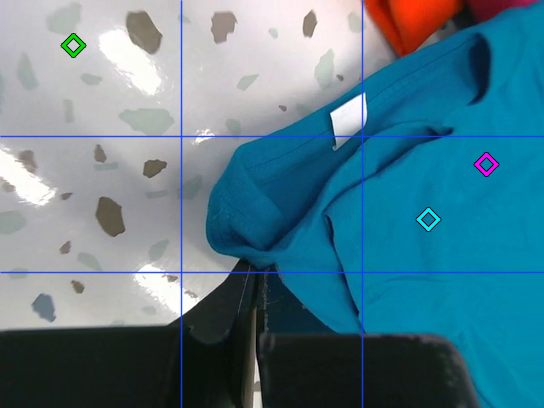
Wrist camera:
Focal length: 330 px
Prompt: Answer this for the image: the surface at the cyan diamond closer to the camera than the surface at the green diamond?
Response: No

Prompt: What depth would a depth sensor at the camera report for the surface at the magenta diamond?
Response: 25.8 cm

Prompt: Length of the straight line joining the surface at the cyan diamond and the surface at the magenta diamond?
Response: 7.0 cm

